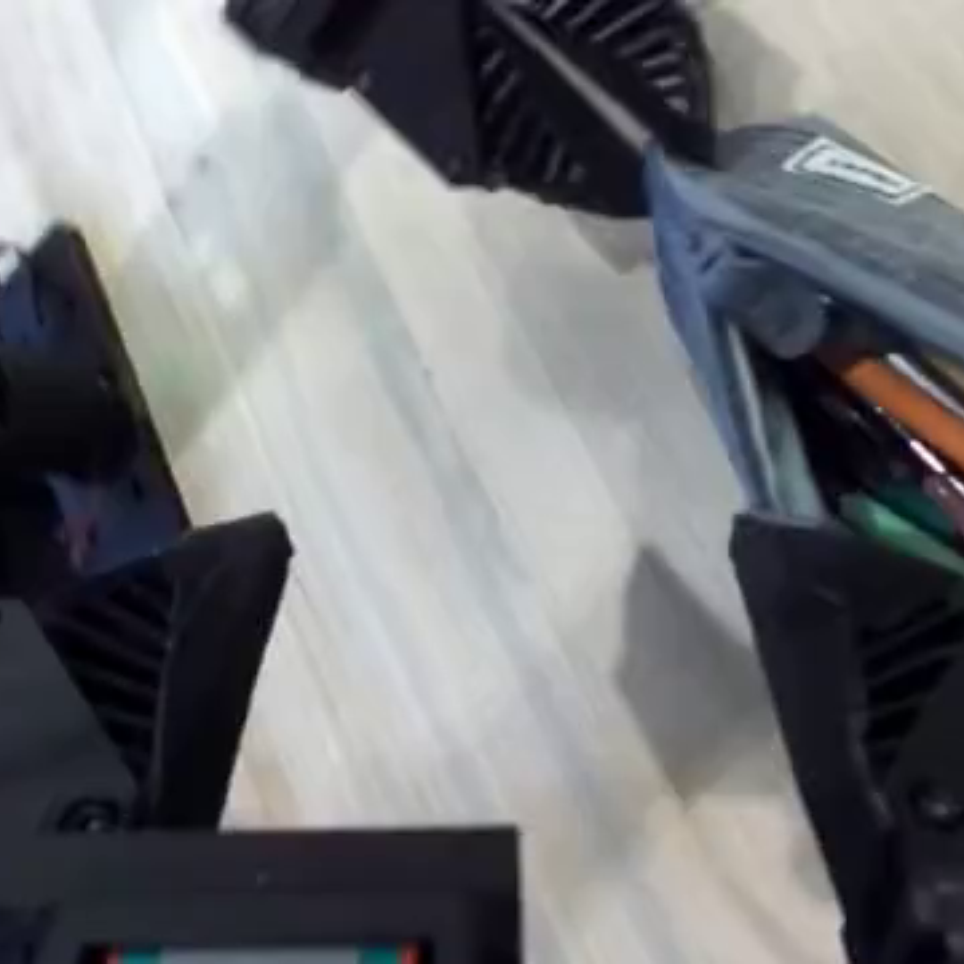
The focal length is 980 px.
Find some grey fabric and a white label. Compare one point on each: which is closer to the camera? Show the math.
Grey fabric: pixel (764, 226), depth ≈ 23.1 cm
White label: pixel (823, 159), depth ≈ 27.5 cm
Compare the depths: 23.1 < 27.5
Closer to the camera: grey fabric
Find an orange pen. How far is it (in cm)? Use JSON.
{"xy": [871, 376], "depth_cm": 26.1}
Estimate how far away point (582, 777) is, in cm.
35.3
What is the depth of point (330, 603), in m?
0.419
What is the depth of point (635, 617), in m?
0.346
